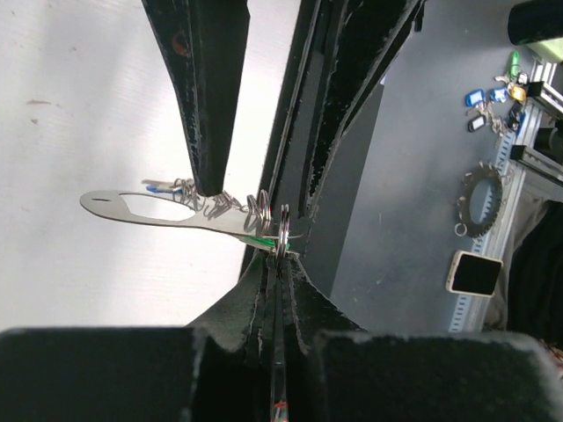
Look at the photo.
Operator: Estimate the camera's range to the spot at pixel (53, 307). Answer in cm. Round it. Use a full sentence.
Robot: The spot at pixel (53, 307) is at a depth of 36 centimetres.
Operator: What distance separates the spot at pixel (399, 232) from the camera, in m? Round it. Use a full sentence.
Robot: The depth of the spot at pixel (399, 232) is 0.61 metres.
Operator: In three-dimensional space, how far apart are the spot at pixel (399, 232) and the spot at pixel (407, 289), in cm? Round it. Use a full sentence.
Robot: The Euclidean distance from the spot at pixel (399, 232) to the spot at pixel (407, 289) measures 11 centimetres.
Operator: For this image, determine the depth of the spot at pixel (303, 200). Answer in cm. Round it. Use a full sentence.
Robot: The spot at pixel (303, 200) sits 13 centimetres from the camera.
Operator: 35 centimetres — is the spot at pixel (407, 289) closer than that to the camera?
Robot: no
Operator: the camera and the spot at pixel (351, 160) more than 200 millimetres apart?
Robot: yes
